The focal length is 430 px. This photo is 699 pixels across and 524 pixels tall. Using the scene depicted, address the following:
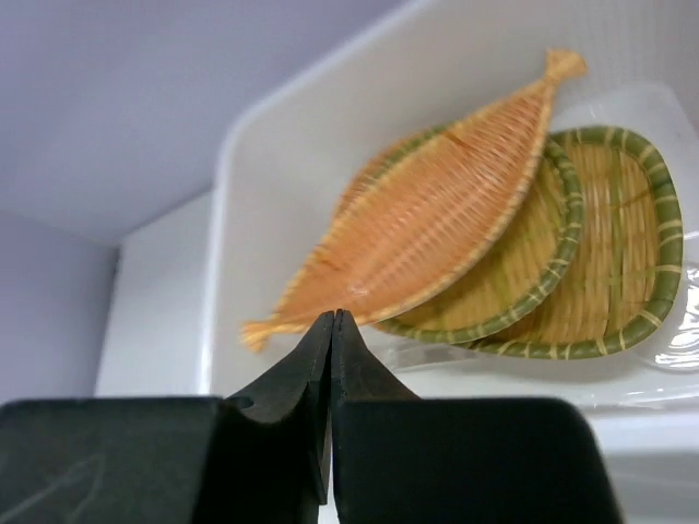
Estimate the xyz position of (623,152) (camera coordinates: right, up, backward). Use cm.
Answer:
(18.0, 7.5, -28.4)

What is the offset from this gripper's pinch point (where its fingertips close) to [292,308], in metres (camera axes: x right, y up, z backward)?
(-0.038, -0.012, -0.167)

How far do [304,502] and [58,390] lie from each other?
2.858 feet

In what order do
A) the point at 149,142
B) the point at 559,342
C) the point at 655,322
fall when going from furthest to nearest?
the point at 149,142 > the point at 559,342 > the point at 655,322

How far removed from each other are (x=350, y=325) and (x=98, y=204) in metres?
0.752

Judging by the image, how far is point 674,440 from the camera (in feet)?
0.452

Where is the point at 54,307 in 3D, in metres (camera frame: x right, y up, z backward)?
(-0.544, -0.077, -0.780)

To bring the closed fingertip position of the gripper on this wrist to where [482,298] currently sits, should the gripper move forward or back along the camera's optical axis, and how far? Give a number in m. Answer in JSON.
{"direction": "forward", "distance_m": 0.142}

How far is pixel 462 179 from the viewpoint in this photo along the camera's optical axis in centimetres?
32.2

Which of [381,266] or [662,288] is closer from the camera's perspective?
[662,288]

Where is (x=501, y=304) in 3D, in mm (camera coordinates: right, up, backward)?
(98, -25, -281)

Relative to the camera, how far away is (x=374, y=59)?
31.9cm

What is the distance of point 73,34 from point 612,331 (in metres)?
0.557

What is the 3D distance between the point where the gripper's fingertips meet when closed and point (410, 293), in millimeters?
151

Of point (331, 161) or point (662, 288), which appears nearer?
point (662, 288)

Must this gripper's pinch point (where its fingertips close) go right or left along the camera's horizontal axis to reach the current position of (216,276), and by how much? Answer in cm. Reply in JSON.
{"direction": "left", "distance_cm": 9.6}

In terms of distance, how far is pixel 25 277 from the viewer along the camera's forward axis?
0.755 m

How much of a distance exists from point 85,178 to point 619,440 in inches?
29.51

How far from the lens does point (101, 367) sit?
2.428 ft

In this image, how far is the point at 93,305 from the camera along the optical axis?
83.9cm

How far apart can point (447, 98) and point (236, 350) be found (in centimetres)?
26.0

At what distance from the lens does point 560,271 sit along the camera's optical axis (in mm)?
261

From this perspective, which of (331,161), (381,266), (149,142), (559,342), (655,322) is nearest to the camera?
(655,322)

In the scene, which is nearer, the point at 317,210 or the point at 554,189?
the point at 554,189

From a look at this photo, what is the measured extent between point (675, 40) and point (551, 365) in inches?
8.87

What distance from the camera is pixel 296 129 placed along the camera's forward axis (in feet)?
1.242

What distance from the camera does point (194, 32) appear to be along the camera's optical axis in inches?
17.50
